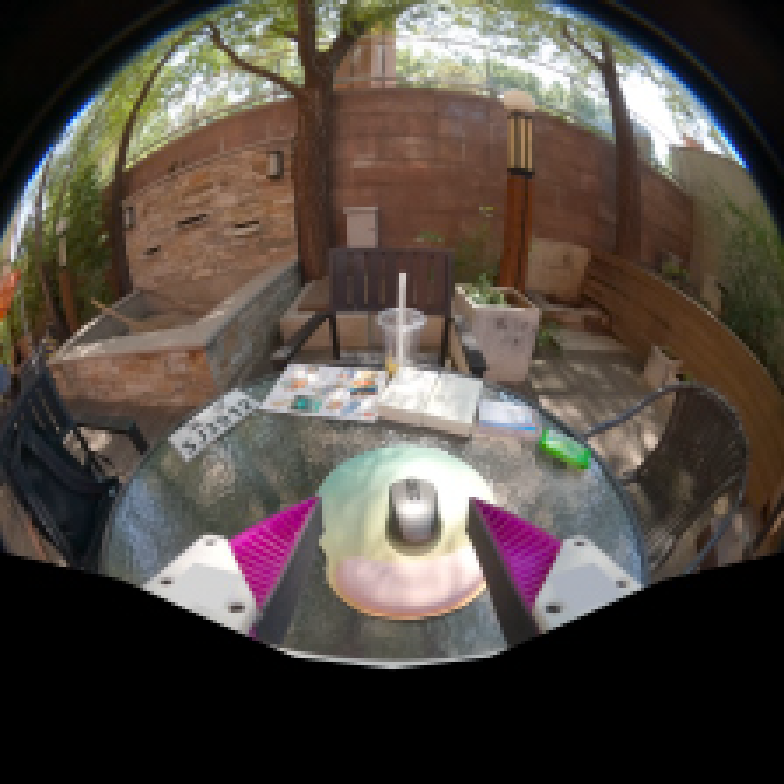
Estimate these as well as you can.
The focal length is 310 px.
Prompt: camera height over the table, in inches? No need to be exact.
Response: Around 13 inches

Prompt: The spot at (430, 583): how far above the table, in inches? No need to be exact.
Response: Around 1 inch

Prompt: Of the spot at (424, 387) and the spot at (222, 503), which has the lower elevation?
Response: The spot at (222, 503)

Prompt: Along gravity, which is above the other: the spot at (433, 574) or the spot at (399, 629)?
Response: The spot at (433, 574)

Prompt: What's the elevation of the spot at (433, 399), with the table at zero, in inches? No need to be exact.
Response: Around 1 inch

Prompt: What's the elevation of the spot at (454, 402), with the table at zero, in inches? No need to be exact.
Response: Around 1 inch

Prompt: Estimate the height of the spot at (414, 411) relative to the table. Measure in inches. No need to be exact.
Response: Around 1 inch

